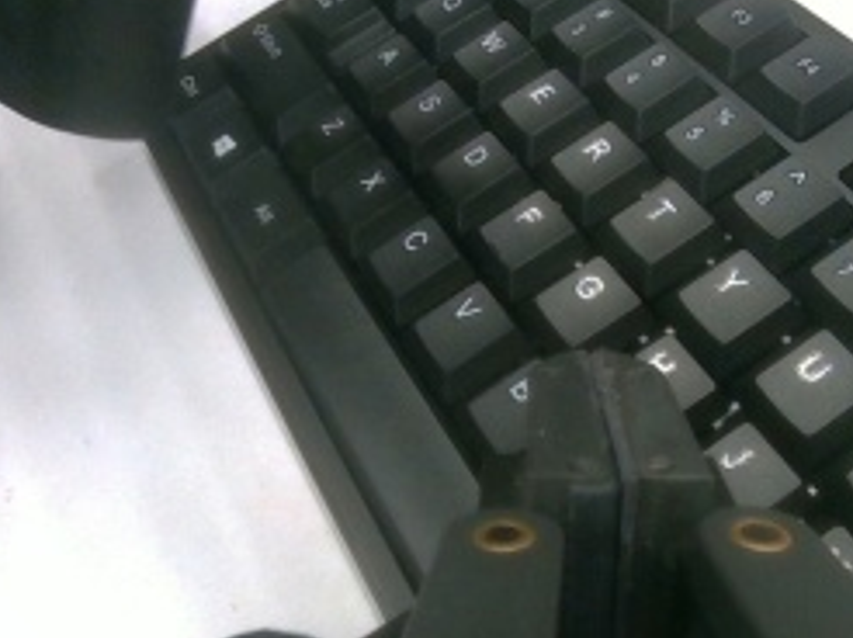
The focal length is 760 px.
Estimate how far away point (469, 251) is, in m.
0.141
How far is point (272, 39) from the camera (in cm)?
17.5
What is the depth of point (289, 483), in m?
0.144
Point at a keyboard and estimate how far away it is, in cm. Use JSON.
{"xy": [532, 150], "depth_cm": 14.5}
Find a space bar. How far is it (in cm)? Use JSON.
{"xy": [407, 469], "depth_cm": 12.2}
